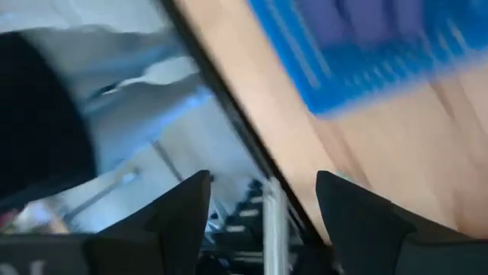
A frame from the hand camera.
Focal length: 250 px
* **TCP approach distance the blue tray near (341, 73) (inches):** 4
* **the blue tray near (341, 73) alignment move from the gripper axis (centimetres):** 7 to the right, 3 up
